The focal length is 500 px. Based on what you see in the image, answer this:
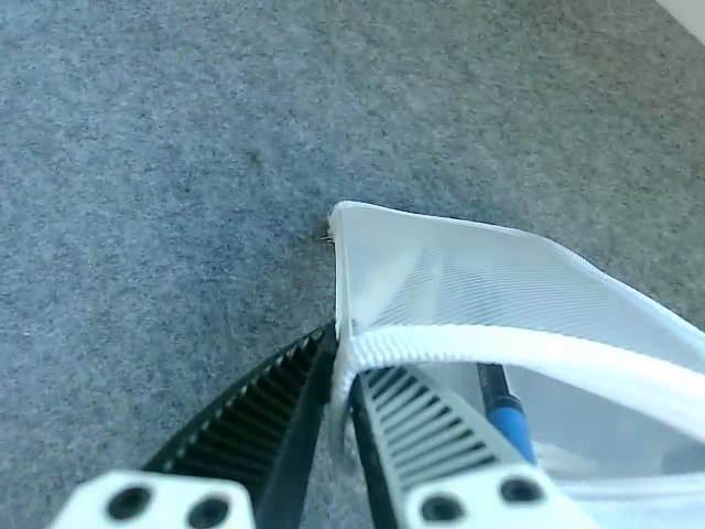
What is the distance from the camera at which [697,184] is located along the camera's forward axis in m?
0.351

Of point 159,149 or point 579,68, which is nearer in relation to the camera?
point 159,149

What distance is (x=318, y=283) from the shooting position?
279 mm

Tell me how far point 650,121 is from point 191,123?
0.325 metres

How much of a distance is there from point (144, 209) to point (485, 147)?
0.718ft

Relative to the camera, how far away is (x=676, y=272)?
319 mm

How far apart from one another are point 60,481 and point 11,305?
0.297ft

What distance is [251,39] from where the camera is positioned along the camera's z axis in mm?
343

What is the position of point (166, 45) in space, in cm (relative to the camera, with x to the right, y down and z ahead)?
(-12.3, -14.5, 33.0)

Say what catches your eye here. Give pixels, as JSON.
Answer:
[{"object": "white mesh pouch", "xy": [496, 298]}, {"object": "blue pen", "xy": [506, 420]}]

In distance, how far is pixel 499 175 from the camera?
1.077 feet

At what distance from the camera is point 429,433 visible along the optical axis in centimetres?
9.4

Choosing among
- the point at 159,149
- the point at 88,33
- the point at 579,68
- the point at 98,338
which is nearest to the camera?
the point at 98,338

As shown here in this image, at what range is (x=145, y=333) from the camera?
0.837ft

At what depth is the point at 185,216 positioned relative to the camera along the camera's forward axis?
28.4 centimetres

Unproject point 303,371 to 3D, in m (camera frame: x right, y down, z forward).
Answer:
(-0.012, 0.025, 0.118)

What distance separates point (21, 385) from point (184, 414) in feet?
0.255

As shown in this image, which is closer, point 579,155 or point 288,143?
point 288,143
